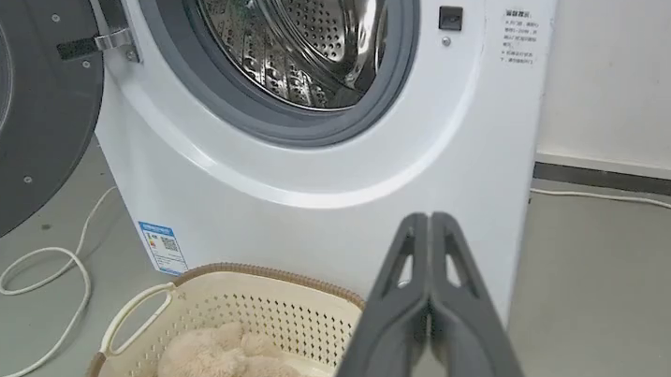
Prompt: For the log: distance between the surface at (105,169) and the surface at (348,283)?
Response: 34.4 inches

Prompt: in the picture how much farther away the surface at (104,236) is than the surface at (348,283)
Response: 14.5 inches

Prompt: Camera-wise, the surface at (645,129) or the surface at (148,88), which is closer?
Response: the surface at (148,88)

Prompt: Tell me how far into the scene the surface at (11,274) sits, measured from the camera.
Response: 38.0 inches

